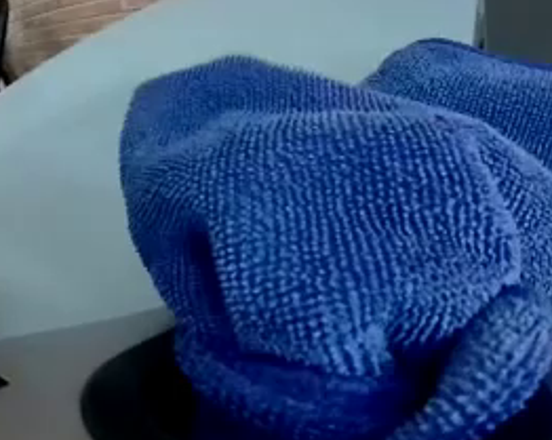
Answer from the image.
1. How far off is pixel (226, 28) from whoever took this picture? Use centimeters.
37.5 cm
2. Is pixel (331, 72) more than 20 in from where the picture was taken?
no
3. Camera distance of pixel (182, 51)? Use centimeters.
35.0 cm
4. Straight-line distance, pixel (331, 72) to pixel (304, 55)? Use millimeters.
50 mm
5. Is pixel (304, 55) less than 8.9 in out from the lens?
no
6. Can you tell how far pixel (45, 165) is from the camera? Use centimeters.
25.6 cm
